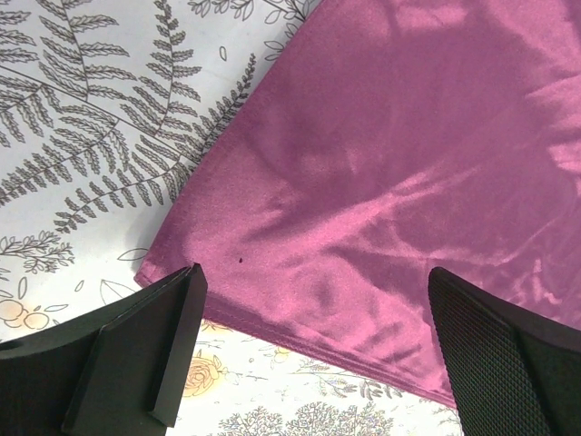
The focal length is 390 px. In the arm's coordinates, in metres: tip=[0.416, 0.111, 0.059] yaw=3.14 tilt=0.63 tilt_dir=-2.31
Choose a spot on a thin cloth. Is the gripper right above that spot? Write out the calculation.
Thin cloth: at (426, 147)
Where the gripper would land: (275, 229)
Gap right in the picture ≈ 0.085 m
Gap up in the picture ≈ 0.030 m
Picture right, in the arm's axes = (cos(yaw), sin(yaw)) = (cos(3.14), sin(3.14)) = (-1.000, 0.002)
Picture up, in the arm's axes = (-sin(yaw), cos(yaw)) = (-0.002, -1.000)
Move = gap right × picture right + gap up × picture up = 0.085 × (-1.000, 0.002) + 0.030 × (-0.002, -1.000) = (-0.085, -0.030) m
New position = tip + move = (0.416, 0.111) + (-0.085, -0.030) = (0.331, 0.081) m
Length of the move = √((-0.085)² + (-0.030)²) = 0.090 m
Lined up (within 0.02 m)? 0.090 ≥ 0.02, so no
